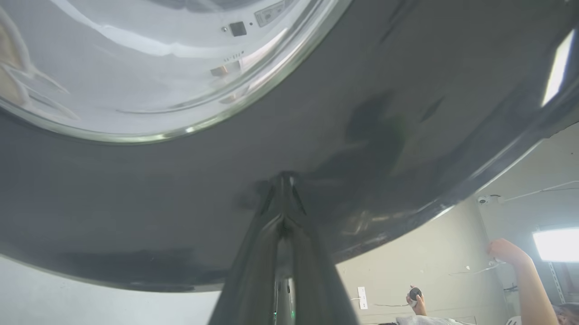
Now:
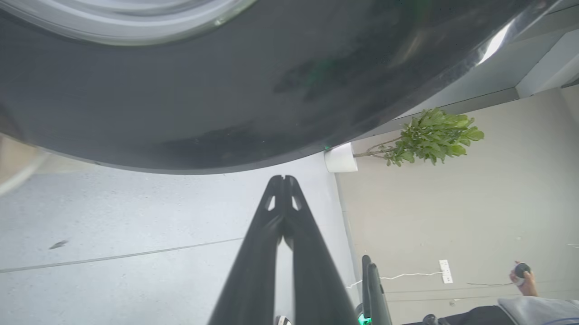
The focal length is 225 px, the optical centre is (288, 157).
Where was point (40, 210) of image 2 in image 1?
out of view
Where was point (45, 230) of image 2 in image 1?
out of view
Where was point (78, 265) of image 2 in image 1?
out of view
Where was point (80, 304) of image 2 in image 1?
out of view
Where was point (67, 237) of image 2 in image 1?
out of view
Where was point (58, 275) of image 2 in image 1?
out of view
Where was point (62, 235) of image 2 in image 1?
out of view
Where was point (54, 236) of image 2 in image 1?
out of view
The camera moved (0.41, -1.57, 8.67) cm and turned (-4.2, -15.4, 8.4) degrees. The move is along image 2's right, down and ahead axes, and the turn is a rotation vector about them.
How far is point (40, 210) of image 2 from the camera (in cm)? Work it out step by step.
Match in image 1: out of view, so can't triangulate
Estimated depth ≈ 39.6 cm
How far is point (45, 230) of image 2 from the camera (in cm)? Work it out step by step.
Match in image 1: out of view, so can't triangulate
Estimated depth ≈ 39.9 cm
